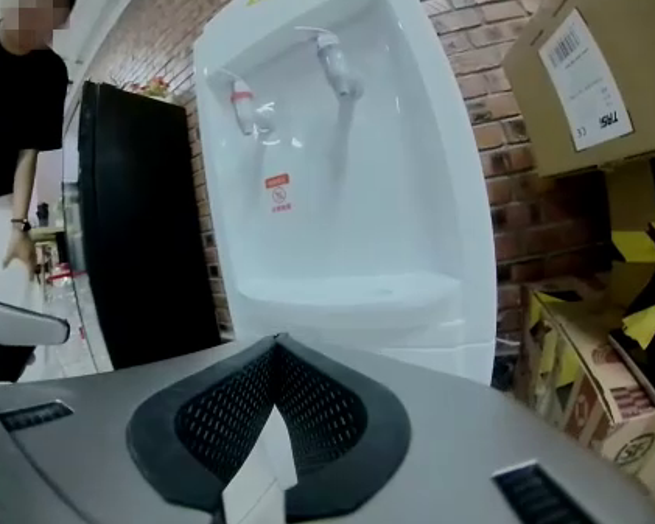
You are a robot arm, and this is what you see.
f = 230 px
Verify: the spot at (324, 187) has smaller depth from the camera than the spot at (411, 296).
no
Verify: the dispenser at (325, 145) has smaller depth from the camera than the spot at (80, 168).
yes
Verify: the spot at (324, 168) has smaller depth from the camera than the spot at (193, 352).
yes
If I'm looking through this camera, how far away is the spot at (243, 218)? Use centimeters. Just the number.
30.1
How far is the spot at (199, 70) from where the picture was taken? Use centimeters. Just the number.
24.7
Using depth, how far is the dispenser at (325, 145) from the spot at (80, 168)? Use centimeters. Just the number.
74.0
